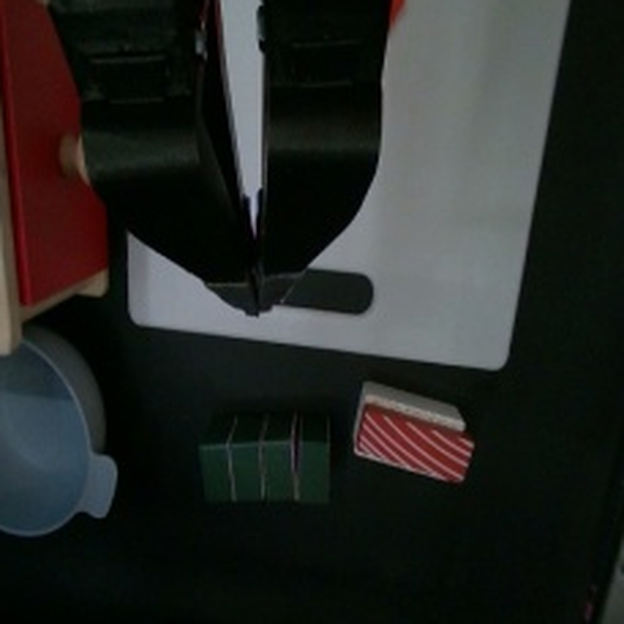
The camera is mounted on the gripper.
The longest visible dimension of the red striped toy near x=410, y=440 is 0.086 meters.
